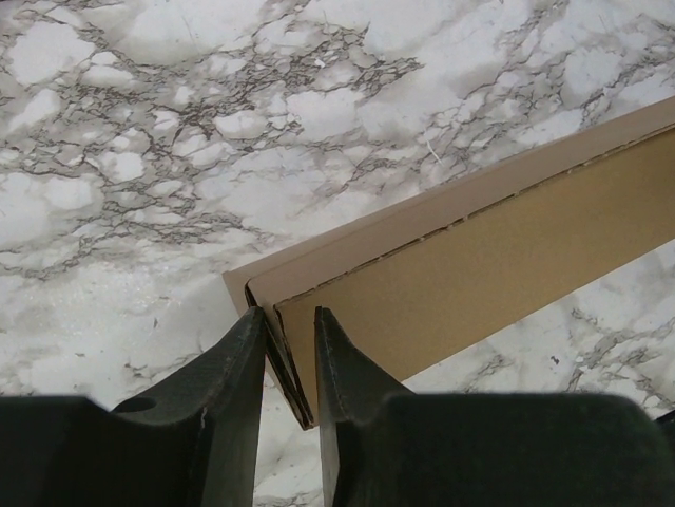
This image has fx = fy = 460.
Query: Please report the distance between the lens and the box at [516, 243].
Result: 0.201 m
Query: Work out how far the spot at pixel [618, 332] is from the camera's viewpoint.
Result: 0.437 m
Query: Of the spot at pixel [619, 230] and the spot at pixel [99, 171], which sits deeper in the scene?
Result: the spot at pixel [99, 171]
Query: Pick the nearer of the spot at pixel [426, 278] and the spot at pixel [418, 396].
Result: the spot at pixel [418, 396]
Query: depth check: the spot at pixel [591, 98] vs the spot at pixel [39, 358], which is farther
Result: the spot at pixel [591, 98]
